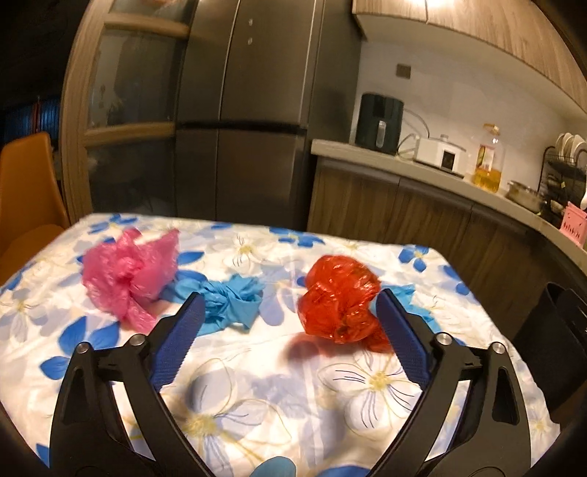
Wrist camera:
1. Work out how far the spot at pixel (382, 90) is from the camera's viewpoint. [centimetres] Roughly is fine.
It's 103cm away.
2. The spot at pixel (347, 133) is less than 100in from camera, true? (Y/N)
Y
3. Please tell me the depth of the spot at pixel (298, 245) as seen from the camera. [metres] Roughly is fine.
Roughly 0.36m.
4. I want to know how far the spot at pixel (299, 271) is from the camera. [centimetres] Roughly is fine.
I'd say 28cm.
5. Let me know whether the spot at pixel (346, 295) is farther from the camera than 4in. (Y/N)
Y
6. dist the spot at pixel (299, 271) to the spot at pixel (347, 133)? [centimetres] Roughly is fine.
The distance is about 110cm.
